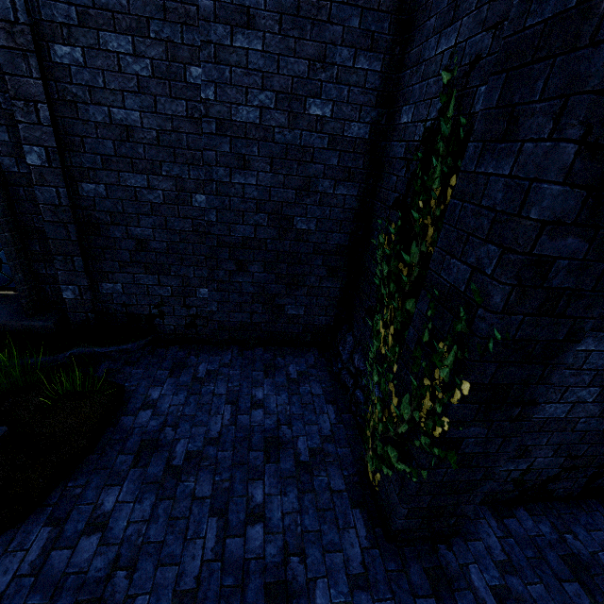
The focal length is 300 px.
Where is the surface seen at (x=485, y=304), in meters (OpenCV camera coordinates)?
(1.14, 0.01, 1.87)

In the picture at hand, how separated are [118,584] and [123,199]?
4331 mm

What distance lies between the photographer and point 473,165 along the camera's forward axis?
204 centimetres

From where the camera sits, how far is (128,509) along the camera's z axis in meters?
3.04

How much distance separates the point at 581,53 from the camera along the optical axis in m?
1.37

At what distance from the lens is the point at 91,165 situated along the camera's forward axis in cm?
406

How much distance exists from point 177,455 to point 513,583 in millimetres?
3650

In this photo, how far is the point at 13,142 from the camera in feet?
12.6

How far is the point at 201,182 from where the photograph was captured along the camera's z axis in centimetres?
431

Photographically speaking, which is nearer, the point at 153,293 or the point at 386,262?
the point at 386,262

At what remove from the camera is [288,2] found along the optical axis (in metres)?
3.54

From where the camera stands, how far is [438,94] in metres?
3.01

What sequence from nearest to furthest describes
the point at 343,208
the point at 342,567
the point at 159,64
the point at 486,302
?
the point at 486,302 → the point at 342,567 → the point at 159,64 → the point at 343,208

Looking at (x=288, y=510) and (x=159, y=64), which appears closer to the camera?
(x=288, y=510)

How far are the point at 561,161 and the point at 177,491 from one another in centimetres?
415

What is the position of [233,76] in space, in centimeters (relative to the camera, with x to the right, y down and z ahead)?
(-86, -283, 380)

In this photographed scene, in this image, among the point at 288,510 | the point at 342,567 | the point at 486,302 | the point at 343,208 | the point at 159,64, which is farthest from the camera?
the point at 343,208

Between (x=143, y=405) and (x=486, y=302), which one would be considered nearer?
(x=486, y=302)

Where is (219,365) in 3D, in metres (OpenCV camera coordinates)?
(-1.40, 1.08, 5.11)

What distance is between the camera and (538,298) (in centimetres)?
183

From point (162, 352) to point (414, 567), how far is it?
14.9 ft

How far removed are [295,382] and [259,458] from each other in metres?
1.45

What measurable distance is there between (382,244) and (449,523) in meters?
3.05
